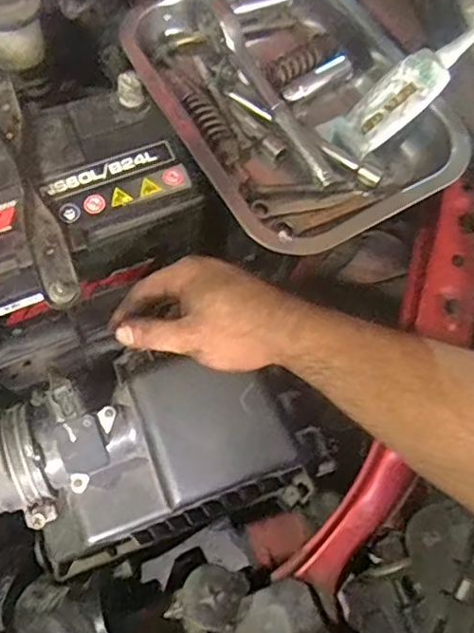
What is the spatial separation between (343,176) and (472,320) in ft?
0.48

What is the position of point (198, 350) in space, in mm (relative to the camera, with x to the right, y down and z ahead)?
(-25, 22, 394)

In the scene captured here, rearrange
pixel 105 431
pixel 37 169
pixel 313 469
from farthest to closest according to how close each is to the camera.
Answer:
pixel 313 469
pixel 37 169
pixel 105 431

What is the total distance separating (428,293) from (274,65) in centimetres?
22.2

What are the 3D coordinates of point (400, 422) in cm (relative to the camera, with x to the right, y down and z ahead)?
(9.9, 6.4, 37.7)

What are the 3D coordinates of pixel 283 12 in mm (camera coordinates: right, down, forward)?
(41, -264, 520)

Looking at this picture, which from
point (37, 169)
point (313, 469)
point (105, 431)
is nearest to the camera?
point (105, 431)

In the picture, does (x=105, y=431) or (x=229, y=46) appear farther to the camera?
(x=229, y=46)

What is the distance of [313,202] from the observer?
45.9 cm

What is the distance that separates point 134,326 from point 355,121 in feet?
0.77

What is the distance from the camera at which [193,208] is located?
0.47 meters

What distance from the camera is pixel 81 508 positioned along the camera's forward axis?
425mm

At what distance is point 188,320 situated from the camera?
394mm

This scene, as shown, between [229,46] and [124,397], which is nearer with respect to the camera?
[124,397]

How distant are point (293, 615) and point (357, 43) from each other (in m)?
0.45

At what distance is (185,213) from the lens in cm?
47.3

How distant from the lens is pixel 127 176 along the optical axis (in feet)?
1.48

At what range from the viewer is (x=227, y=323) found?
0.39 metres

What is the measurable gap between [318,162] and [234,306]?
145 mm

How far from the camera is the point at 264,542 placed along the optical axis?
0.68 metres

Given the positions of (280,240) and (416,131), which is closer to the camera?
(280,240)

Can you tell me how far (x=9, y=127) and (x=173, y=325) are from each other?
0.21 m

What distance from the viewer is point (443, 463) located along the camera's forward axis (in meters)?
0.37
